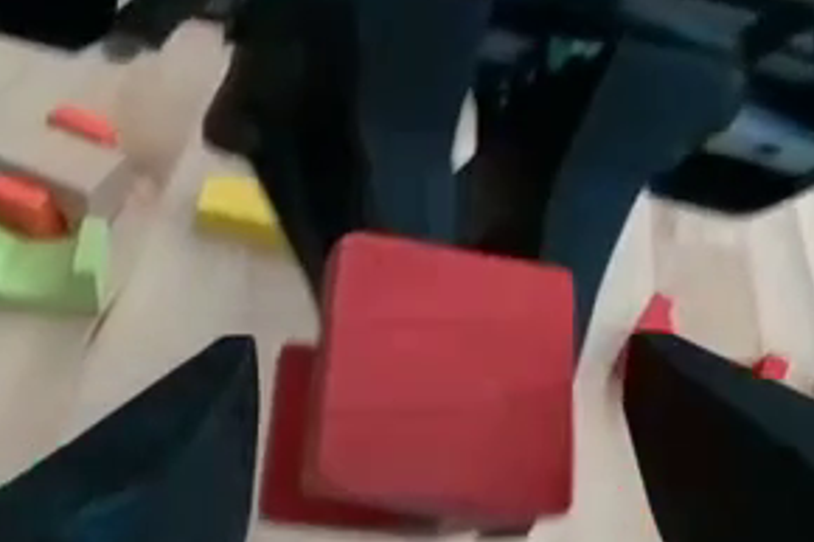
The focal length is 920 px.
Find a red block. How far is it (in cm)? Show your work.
Pixel: (444, 358)
Edges: (435, 519), (463, 251)
Size in pixels = √((463 − 435)² + (519 − 251)²) = 269 px
Physical size ≈ 3.1 cm
Distance = focal length × physical size / size in pixels = 920 × 3.1 / 269 = 10.6 cm
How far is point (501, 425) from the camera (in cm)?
10.3
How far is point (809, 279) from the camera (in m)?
0.452
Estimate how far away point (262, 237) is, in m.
0.416
